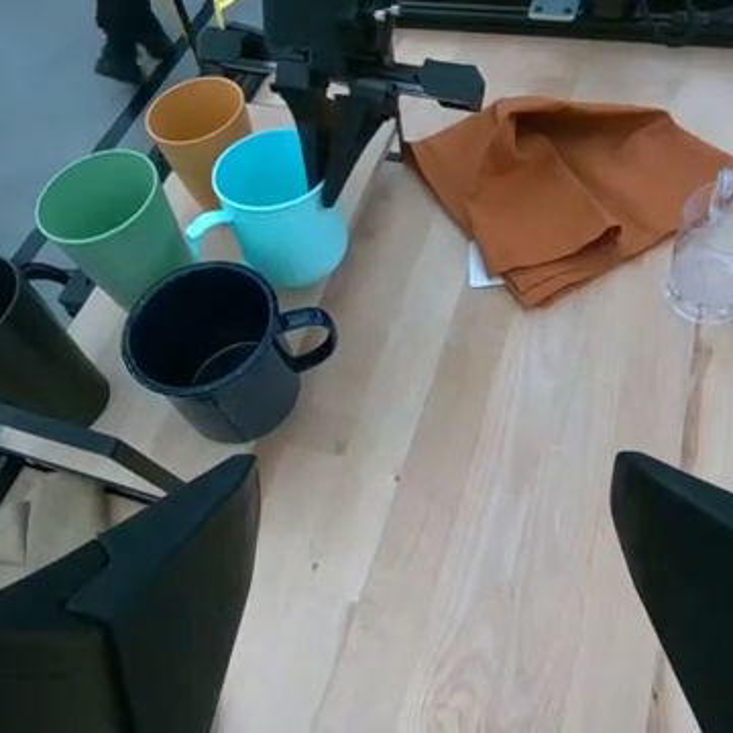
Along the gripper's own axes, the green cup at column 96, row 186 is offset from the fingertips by 213mm to the left, 21mm up and 387mm forward.
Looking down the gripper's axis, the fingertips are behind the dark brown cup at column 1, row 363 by 283mm.
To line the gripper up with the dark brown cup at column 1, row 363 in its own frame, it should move 244mm to the left and 77mm down.
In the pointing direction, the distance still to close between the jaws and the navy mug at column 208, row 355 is 368mm.
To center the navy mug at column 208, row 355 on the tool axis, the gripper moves 138mm to the left and 100mm down.
